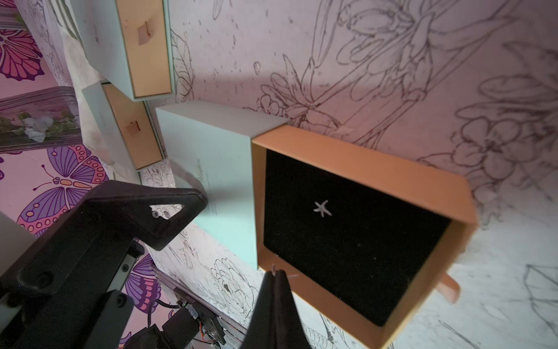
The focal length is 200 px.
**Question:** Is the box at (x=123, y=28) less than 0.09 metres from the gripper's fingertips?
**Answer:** Nope

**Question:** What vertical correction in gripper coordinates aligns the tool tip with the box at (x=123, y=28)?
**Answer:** Up by 0.109 metres

